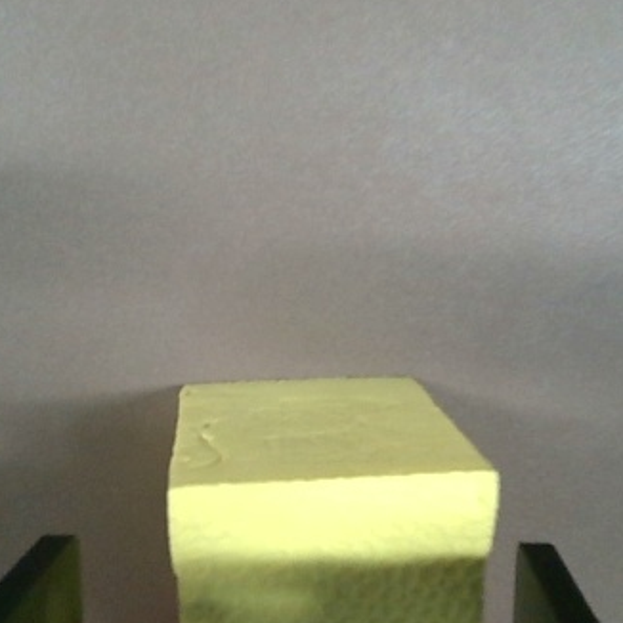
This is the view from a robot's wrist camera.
claw tip to the yellow block at column 329, row 562 distance (millimetres): 42
